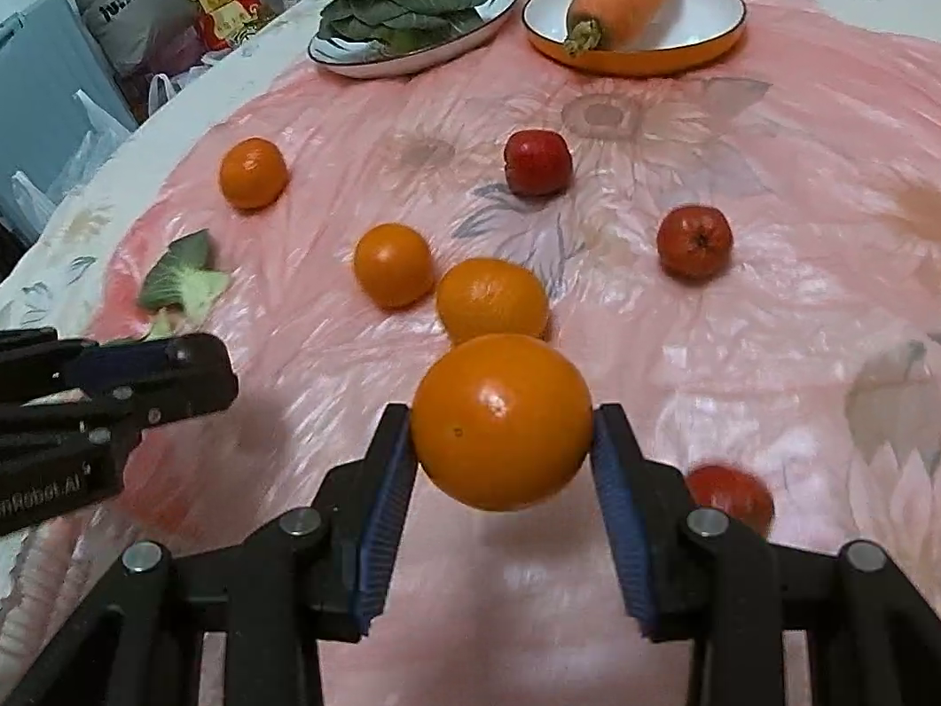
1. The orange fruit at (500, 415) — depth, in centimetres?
~10.1cm
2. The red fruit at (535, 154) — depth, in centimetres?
~26.2cm
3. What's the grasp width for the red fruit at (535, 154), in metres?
~0.033m
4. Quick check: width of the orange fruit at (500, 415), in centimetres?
~3.7cm
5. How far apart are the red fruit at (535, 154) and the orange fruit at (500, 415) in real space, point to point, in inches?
~7.2in
